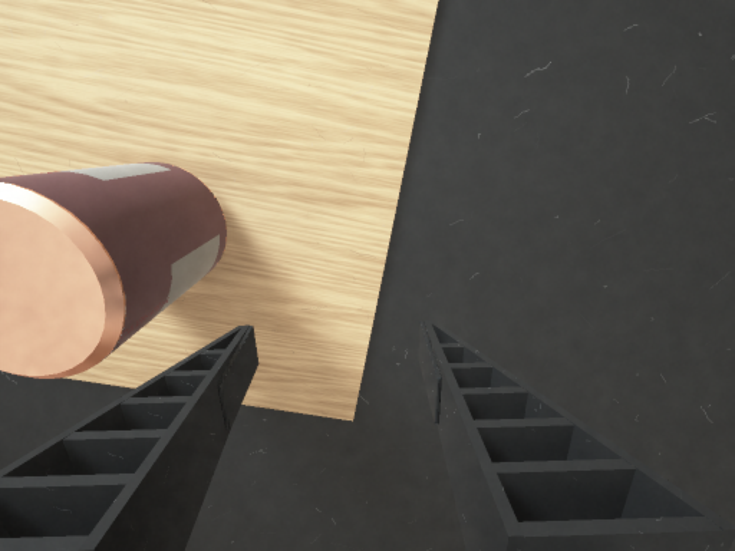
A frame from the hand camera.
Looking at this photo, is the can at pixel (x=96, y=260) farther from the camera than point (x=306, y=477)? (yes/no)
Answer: no
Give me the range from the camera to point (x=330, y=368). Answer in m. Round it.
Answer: Point (x=330, y=368) sits about 0.27 m away.
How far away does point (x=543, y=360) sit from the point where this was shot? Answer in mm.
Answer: Roughly 266 mm.
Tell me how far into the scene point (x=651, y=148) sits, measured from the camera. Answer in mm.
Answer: Approximately 217 mm.
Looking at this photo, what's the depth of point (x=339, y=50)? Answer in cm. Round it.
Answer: Roughly 20 cm from the viewpoint.
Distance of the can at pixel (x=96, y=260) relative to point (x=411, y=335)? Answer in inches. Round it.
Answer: approx 7 in
